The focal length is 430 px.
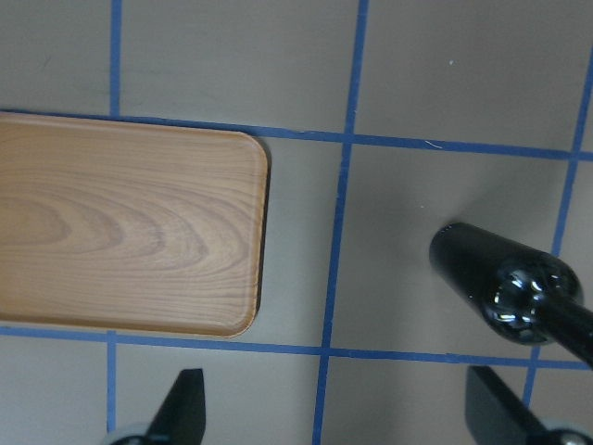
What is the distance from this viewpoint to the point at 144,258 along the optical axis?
0.468 metres

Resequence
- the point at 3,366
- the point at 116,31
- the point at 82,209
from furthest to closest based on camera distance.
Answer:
the point at 3,366, the point at 82,209, the point at 116,31

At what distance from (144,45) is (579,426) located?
65.5 centimetres

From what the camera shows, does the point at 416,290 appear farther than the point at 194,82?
Yes

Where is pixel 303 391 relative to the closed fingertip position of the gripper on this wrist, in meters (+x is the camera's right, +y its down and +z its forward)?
(-0.007, 0.138, 0.341)

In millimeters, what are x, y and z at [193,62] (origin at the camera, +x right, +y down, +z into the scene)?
(-107, -164, 436)

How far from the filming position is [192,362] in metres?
0.493

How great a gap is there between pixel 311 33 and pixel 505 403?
15.62 inches

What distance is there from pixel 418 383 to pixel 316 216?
0.231 m

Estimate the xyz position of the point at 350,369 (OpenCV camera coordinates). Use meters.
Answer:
(0.060, 0.168, 0.497)

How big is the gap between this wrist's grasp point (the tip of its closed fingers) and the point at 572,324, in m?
0.189

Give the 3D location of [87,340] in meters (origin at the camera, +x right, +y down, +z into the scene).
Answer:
(-0.240, 0.132, 0.487)

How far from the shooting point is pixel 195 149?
449mm

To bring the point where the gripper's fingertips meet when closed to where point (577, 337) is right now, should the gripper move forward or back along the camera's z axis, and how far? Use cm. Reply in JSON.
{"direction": "forward", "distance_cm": 9.7}

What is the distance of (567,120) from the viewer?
17.72 inches

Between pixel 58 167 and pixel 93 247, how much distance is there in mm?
92

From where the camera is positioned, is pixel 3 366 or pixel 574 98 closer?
pixel 574 98

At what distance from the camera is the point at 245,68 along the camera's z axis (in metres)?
0.437

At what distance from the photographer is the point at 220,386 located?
0.499 metres

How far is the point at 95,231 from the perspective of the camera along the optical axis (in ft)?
1.518

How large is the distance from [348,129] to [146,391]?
37.6cm

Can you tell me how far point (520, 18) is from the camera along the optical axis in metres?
0.431

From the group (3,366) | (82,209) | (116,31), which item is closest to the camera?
(116,31)

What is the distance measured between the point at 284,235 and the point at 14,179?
0.291 m

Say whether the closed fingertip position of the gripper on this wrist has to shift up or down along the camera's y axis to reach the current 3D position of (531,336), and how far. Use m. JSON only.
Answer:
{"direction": "down", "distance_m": 0.024}

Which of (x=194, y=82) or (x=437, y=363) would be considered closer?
(x=194, y=82)

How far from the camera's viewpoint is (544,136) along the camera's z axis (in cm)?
45.3
